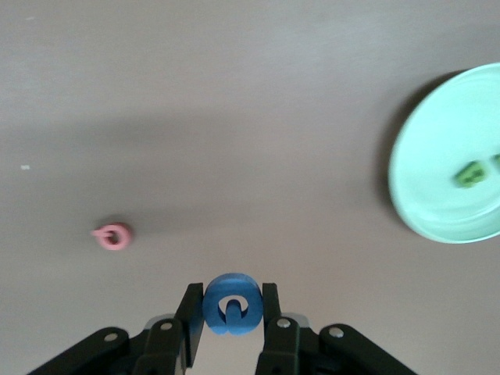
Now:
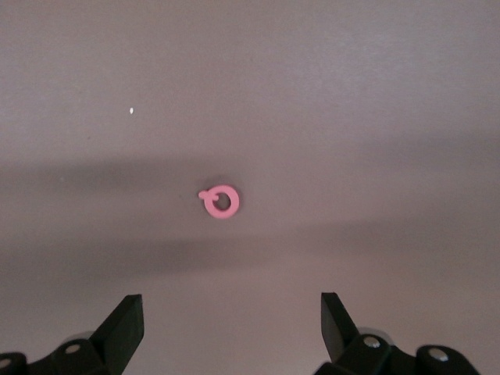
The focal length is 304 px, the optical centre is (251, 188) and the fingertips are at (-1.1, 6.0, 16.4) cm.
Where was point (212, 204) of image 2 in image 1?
[104, 240]
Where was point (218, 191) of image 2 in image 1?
[107, 229]
